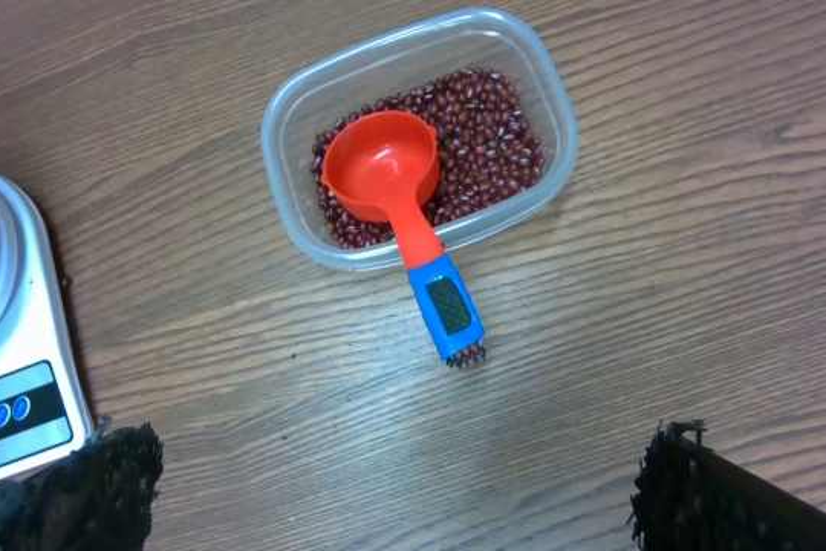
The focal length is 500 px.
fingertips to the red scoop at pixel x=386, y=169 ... 227 mm.
